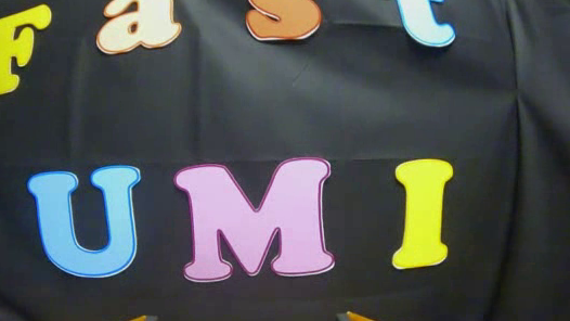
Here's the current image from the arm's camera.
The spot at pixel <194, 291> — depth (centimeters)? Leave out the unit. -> 76.2
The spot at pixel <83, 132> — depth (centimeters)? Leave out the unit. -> 77.4
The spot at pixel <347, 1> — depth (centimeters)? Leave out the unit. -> 87.1
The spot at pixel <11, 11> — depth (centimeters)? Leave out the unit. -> 80.1
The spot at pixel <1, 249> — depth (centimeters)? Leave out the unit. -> 73.0
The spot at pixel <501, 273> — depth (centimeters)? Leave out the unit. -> 83.8
